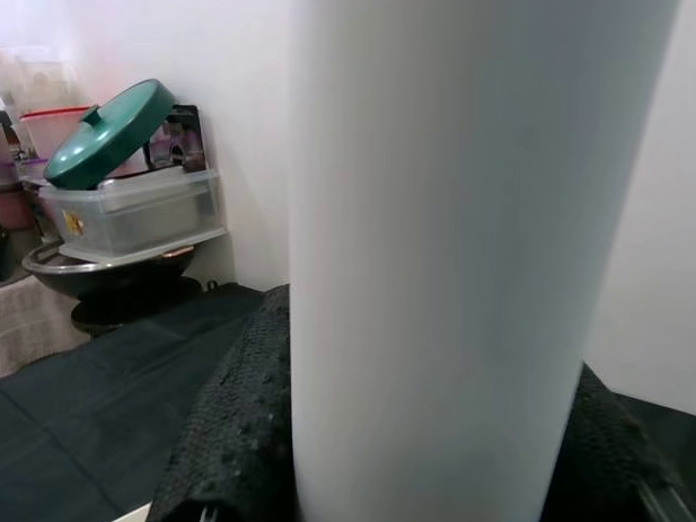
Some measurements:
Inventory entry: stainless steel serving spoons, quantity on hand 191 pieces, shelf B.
<question>Straight-line distance, the spot at (x=441, y=236) to the surface at (x=130, y=130)? (in cm)</question>
<answer>93.7 centimeters</answer>
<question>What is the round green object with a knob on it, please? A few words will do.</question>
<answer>A green lid</answer>
<question>What's the distance to the spot at (x=441, y=236) from the camera position? (in cm)</question>
<answer>6.2 centimeters</answer>
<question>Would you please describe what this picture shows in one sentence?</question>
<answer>A large, pale grey-white cylindrical object fills the middle of the view in front of black mesh material, with plastic containers, a green lid and a dark pan stacked against a white wall on the left.</answer>
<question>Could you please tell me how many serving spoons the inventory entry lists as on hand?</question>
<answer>The entry lists 191 pieces on hand.</answer>
<question>Compute the depth of the surface at (x=144, y=100) in camera coordinates. (in cm)</question>
<answer>88.1 centimeters</answer>
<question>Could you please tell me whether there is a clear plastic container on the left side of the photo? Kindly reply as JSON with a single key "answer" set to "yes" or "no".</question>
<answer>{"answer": "yes"}</answer>
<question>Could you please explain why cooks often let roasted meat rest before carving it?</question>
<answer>Resting helps the meat hold on to more of its juices when it is cut.</answer>
